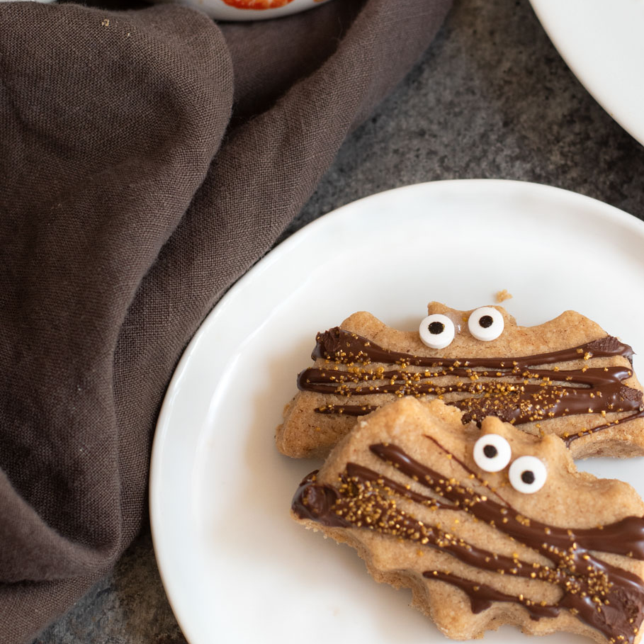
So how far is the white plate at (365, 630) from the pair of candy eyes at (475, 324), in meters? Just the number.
0.08
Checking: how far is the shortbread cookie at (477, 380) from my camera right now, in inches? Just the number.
15
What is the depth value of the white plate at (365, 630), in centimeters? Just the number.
39
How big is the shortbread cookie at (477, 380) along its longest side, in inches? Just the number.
3
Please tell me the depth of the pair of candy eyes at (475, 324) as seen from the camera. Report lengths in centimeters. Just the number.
39
